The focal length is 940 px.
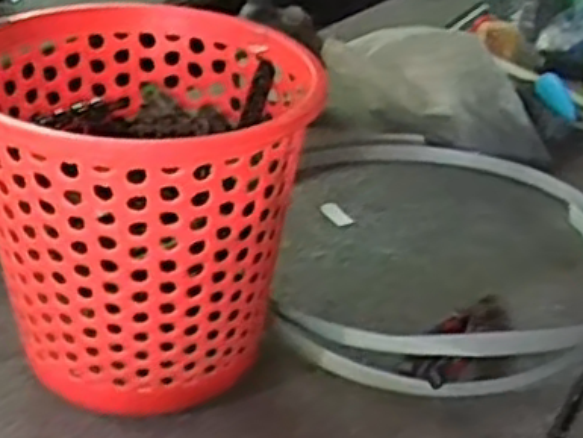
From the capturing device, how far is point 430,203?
3.264 feet

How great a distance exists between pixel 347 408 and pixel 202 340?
14.3cm

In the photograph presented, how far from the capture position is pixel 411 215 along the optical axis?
97.3cm

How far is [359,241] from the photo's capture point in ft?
3.068

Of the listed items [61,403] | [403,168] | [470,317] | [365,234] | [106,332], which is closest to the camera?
[106,332]

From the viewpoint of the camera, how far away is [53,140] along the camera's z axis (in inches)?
22.27

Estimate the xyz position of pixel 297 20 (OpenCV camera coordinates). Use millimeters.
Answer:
(7, -237, 1118)

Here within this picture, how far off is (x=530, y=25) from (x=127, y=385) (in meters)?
1.084

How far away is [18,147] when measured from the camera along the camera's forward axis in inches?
22.63

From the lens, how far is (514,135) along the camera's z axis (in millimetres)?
1063

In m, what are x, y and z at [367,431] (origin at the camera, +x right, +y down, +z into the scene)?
(0.057, 0.161, 0.710)

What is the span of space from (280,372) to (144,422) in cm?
11.7

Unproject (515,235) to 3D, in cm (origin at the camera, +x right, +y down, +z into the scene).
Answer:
(23.0, 1.7, 94.9)

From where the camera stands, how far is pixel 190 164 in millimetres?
575

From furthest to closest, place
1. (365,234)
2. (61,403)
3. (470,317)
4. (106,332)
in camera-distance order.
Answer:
1. (365,234)
2. (470,317)
3. (61,403)
4. (106,332)

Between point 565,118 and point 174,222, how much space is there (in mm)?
689

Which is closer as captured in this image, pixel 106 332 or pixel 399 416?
pixel 106 332

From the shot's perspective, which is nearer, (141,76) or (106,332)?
(106,332)

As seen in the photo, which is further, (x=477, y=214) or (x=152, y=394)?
(x=477, y=214)

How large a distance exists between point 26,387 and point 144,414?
0.097 metres

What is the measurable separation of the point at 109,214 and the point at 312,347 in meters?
0.253

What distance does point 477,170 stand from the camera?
1050 mm

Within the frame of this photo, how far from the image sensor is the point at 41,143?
568mm
